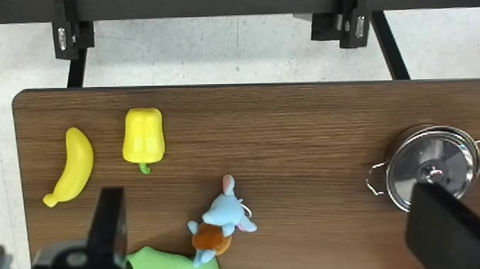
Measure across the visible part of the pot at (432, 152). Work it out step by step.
True size ≈ 10.4 cm
Edge pixels: (392, 201), (466, 132)
Apparent size = √((466 − 392)² + (201 − 132)²) = 101 px
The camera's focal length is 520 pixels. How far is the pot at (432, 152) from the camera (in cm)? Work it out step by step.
Distance = focal length × true size ÷ apparent size = 520 × 10.4 ÷ 101 = 53.5 cm
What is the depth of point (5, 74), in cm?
125.3
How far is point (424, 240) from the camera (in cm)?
15.5
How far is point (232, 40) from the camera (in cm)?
119.7
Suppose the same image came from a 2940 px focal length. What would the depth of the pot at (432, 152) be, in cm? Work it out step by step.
Distance = focal length × true size ÷ apparent size = 2940 × 10.4 ÷ 101 = 302.7 cm
